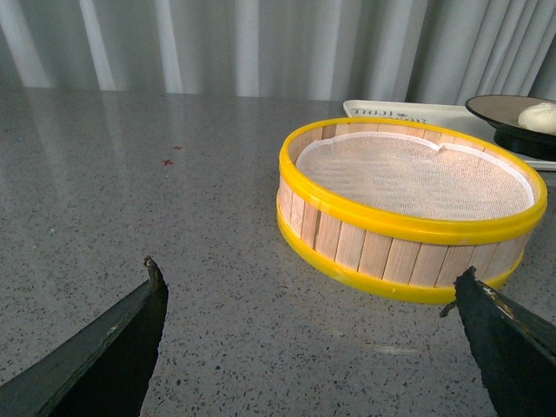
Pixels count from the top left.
The forward distance from the fingertips along the gripper's axis to the wooden steamer basket located at (387, 254) is 10 cm.
In this image, the wooden steamer basket located at (387, 254) sits on the gripper's right.
